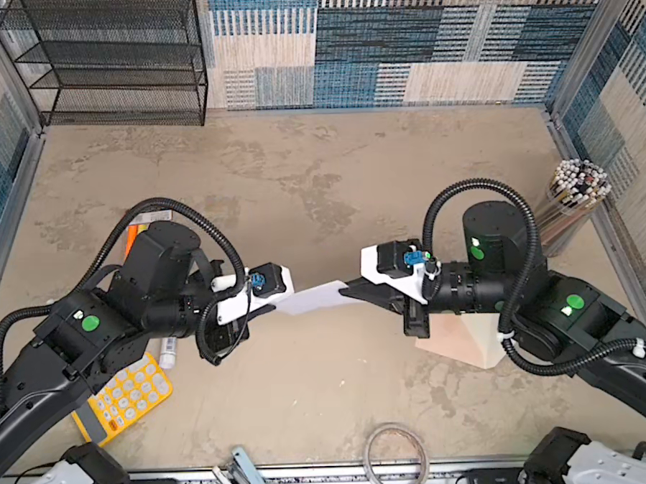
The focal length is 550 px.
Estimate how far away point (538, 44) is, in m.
1.139
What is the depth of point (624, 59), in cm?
103.1
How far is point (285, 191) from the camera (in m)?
1.087
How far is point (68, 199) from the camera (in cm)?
108.3
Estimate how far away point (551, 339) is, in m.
0.513
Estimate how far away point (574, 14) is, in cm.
108.1
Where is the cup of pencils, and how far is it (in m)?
(578, 186), 0.862 m
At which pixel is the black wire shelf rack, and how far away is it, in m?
(91, 42), 1.117 m
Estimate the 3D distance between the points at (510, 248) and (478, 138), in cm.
69.1
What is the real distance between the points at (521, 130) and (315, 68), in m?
0.469
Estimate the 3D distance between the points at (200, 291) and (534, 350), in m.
0.349
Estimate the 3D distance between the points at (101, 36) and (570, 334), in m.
0.968
